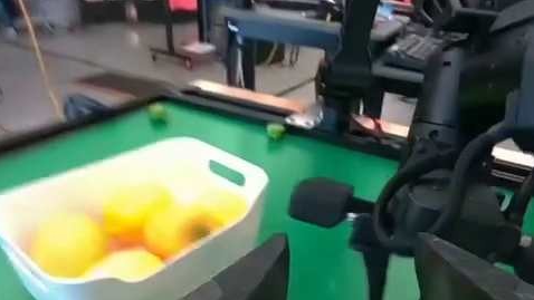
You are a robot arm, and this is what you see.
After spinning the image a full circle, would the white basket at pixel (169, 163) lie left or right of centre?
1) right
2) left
2)
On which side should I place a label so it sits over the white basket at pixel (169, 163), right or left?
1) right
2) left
2)
